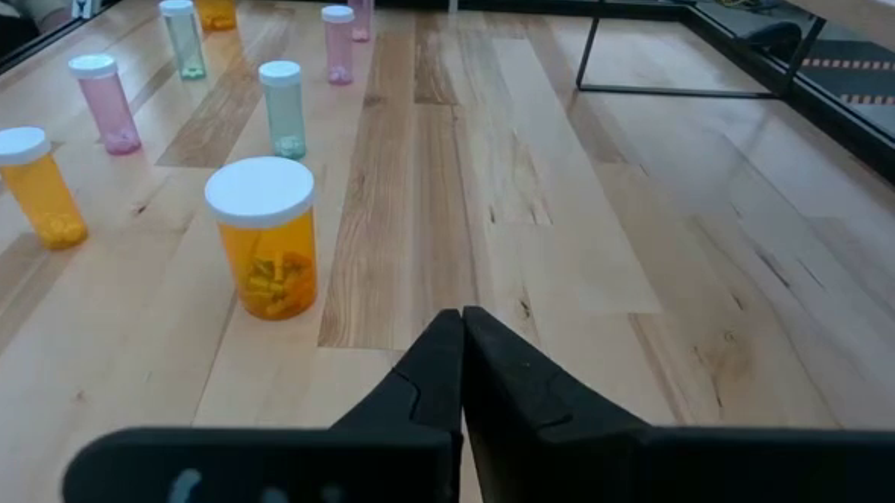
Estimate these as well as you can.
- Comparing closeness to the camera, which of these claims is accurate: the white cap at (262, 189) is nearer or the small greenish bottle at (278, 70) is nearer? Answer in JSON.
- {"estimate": "the white cap is nearer"}
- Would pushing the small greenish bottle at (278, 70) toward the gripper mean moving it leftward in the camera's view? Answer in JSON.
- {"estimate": "no"}
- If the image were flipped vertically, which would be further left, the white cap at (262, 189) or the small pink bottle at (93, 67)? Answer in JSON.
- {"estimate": "the small pink bottle"}
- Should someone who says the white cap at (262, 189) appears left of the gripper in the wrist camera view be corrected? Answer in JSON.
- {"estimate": "no"}
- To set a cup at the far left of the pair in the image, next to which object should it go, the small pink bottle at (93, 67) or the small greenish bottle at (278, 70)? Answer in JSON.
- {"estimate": "the small pink bottle"}
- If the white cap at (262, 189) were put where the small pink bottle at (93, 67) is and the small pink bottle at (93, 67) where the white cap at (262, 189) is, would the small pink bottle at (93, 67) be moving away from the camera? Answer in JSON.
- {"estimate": "no"}
